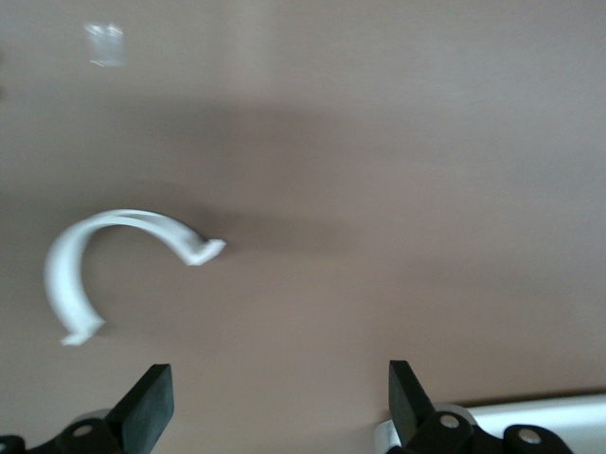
Tell me the distance from the viewpoint to the white curved strip at (64, 269). I need it in cm. 36.5 cm.
Tell me the distance from the viewpoint to the spot at (201, 237). I need it in cm. 35.9 cm.
Tell me the distance from the viewpoint to the spot at (150, 232). I need it in cm. 36.0 cm.
Tell me the distance from the viewpoint to the spot at (309, 208). I need it in cm. 34.2 cm.
Tell me the distance from the viewpoint to the spot at (537, 115). I need it in cm. 30.2 cm.
